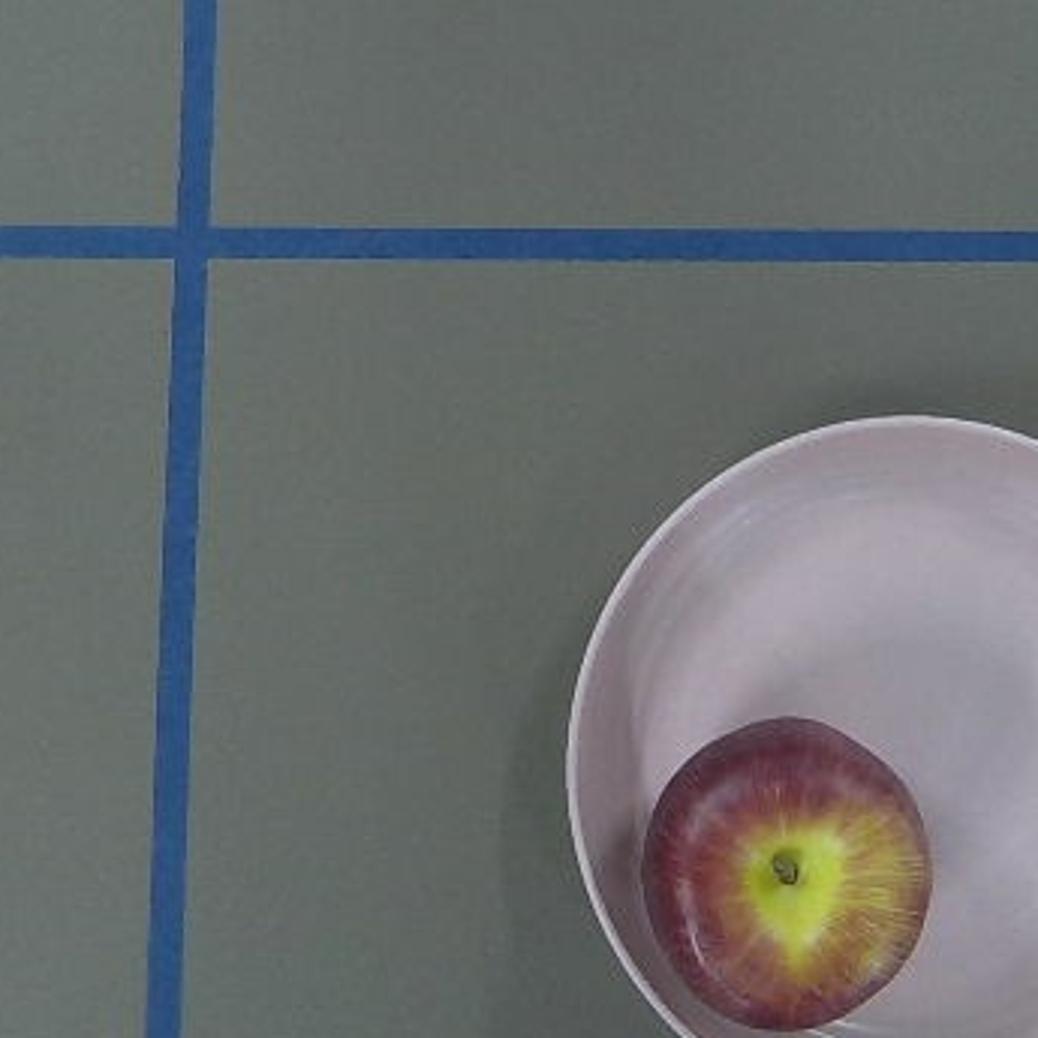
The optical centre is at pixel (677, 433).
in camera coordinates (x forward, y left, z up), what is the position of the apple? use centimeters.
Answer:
(35.3, -2.8, -10.7)
